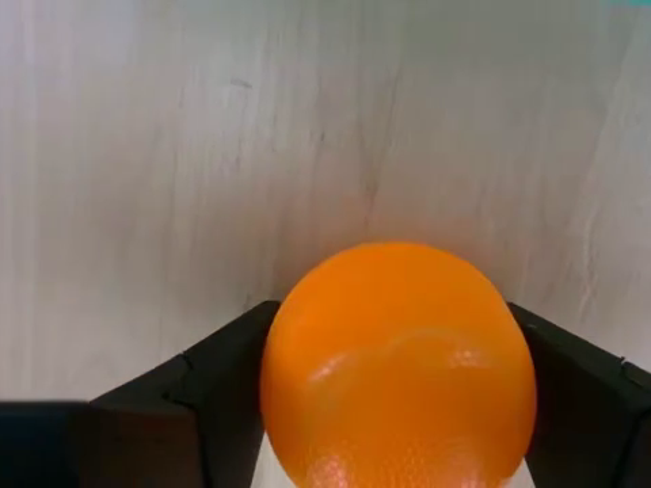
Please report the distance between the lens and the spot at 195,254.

Roughly 10.7 cm

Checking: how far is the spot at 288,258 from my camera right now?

Roughly 10.6 cm

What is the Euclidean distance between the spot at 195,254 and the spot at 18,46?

Roughly 5.8 cm

